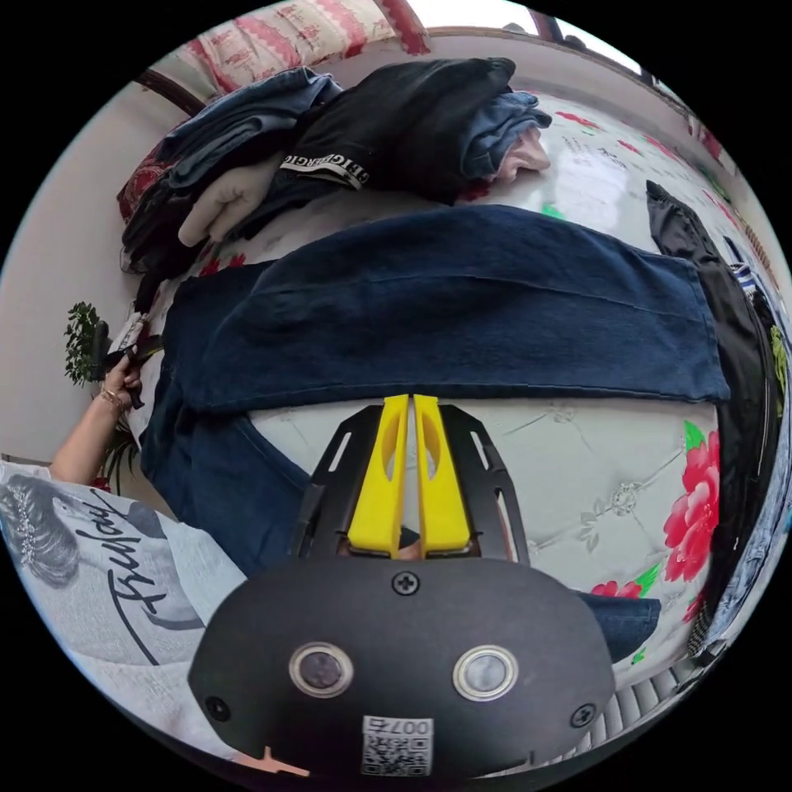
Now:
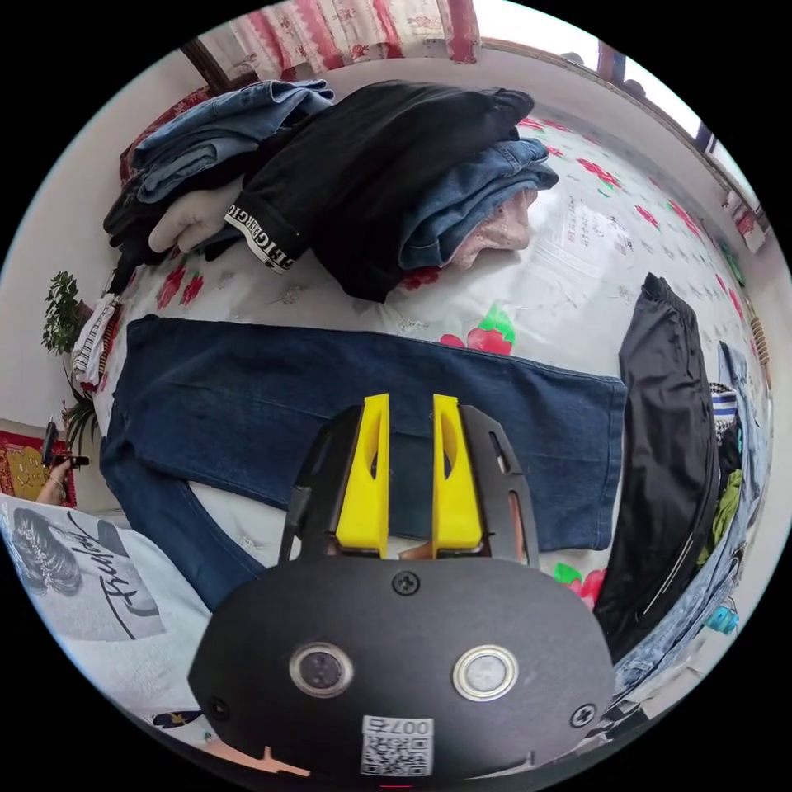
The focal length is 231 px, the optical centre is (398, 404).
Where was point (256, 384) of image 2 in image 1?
[341, 285]
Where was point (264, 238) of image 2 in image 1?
[339, 158]
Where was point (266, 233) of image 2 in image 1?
[341, 155]
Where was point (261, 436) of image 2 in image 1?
[351, 337]
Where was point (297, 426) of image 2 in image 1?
[397, 310]
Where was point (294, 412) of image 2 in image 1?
[392, 296]
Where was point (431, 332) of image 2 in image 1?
hidden
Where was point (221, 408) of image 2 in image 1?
[295, 327]
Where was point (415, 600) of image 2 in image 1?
on the gripper
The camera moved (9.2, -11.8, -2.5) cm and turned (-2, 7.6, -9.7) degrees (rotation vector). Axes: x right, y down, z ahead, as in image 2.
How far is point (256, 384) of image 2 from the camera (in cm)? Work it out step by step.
In image 1: (341, 285)
Lens distortion: too large to triangulate
Estimated depth ~ 22.8 cm
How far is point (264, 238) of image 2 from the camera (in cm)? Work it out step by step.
In image 1: (339, 158)
Lens distortion: too large to triangulate
Estimated depth ~ 16.8 cm
